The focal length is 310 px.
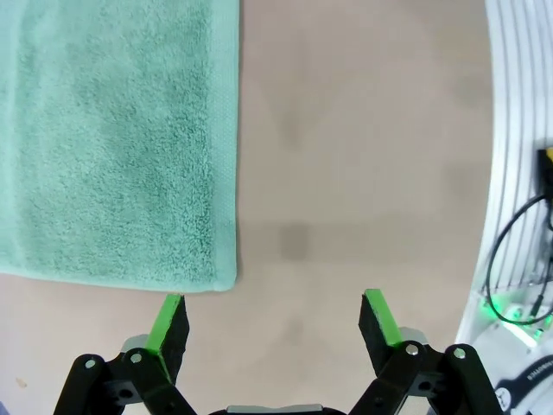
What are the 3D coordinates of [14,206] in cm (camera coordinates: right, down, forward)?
(-21.9, -0.5, 19.7)

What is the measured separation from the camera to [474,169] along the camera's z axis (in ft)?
0.658

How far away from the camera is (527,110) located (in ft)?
1.032

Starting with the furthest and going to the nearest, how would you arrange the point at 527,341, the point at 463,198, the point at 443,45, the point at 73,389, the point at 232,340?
the point at 527,341
the point at 232,340
the point at 463,198
the point at 443,45
the point at 73,389

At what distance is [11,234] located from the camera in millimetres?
204

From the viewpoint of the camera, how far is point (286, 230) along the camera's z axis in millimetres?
209

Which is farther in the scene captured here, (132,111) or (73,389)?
(132,111)

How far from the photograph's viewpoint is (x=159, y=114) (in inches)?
7.28

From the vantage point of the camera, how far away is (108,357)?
9.39 inches

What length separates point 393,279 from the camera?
222 mm

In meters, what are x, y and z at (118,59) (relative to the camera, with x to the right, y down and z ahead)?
(-0.105, -0.102, 0.173)

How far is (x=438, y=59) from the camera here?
0.179 meters

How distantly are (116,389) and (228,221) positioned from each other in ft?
0.439

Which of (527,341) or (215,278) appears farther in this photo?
(527,341)

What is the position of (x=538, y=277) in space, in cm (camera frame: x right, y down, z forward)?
(44.0, 10.8, 38.4)

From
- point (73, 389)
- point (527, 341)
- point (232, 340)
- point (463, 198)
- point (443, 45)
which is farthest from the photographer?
point (527, 341)

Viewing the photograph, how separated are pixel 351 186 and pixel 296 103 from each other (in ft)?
0.211

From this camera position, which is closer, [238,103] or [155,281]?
[238,103]

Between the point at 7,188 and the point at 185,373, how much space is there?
0.732ft

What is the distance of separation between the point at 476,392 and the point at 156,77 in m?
0.224

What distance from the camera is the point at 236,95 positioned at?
0.604 feet

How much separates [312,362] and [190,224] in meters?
0.152

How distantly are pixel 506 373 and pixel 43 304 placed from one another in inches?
22.51
